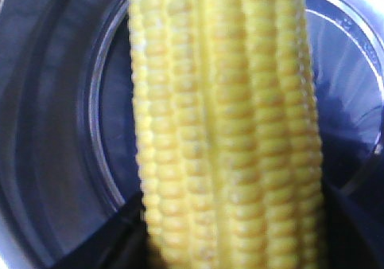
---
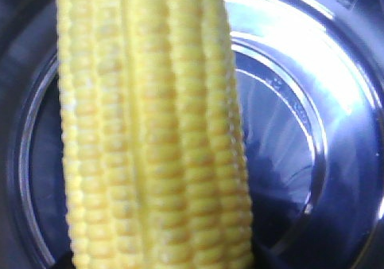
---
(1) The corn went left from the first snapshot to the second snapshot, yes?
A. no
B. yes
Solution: B
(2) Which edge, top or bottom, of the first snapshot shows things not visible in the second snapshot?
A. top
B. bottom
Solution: B
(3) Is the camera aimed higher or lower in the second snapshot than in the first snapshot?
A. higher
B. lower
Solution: A
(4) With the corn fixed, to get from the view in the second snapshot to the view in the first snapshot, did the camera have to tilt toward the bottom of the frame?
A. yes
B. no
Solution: A
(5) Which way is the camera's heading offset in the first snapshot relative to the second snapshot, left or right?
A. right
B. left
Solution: B
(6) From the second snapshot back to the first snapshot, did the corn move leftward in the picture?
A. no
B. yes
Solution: A
